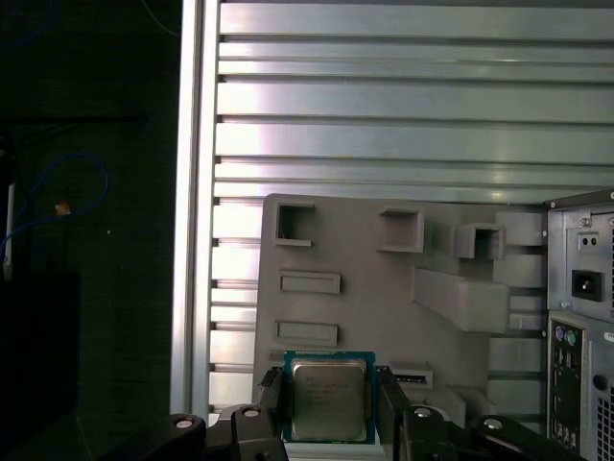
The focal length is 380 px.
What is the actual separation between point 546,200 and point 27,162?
57.37 inches

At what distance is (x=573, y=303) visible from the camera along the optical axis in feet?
1.09

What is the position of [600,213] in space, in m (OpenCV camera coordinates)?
(0.239, -0.017, 0.306)

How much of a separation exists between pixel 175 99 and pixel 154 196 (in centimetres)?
32.4

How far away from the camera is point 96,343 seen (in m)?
1.22

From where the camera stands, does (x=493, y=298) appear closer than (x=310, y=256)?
Yes

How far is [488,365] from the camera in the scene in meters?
0.35

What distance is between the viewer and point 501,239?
12.45 inches

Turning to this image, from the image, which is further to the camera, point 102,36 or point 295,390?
point 102,36

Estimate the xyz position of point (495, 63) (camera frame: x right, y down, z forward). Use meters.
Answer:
(0.182, -0.166, 0.364)

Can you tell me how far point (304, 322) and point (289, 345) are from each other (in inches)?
0.99

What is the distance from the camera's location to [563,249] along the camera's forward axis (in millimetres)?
345

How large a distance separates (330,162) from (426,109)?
106mm

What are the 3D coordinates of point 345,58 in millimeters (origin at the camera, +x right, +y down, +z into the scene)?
(37, -172, 367)

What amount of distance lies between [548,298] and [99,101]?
1.37m

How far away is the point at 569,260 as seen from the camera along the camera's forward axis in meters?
0.34

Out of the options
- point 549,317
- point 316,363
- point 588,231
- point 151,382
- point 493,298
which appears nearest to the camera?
point 316,363

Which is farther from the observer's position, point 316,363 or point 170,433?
point 316,363

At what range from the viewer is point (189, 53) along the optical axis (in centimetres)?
36.9

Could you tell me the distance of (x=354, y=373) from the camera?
14.9cm

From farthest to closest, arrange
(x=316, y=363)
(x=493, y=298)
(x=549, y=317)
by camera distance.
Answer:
(x=549, y=317) → (x=493, y=298) → (x=316, y=363)

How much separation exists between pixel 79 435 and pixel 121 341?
33.2 cm

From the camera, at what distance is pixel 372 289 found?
35.3 cm
